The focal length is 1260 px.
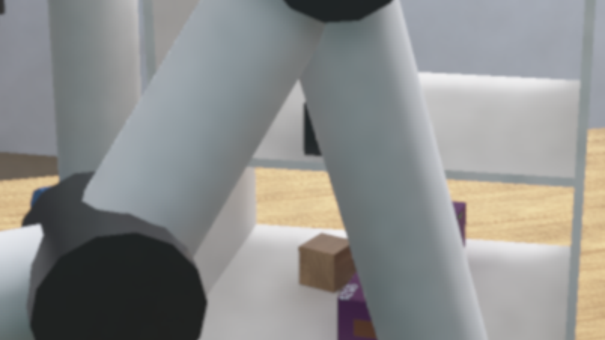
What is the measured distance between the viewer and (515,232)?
141.6 centimetres

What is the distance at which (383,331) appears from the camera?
0.638 m

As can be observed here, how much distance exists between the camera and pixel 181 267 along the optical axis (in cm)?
52.3

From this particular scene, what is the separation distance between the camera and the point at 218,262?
3.165ft

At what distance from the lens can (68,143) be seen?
90.6 cm

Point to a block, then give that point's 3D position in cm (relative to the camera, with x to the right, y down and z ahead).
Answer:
[325, 262], at (1.7, 6.8, 93.4)
